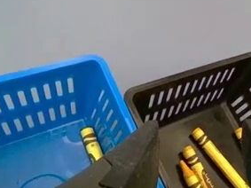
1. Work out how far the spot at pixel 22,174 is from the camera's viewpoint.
0.195 metres
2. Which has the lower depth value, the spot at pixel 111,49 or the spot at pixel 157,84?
The spot at pixel 157,84
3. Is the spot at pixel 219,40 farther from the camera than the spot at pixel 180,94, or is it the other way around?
The spot at pixel 219,40
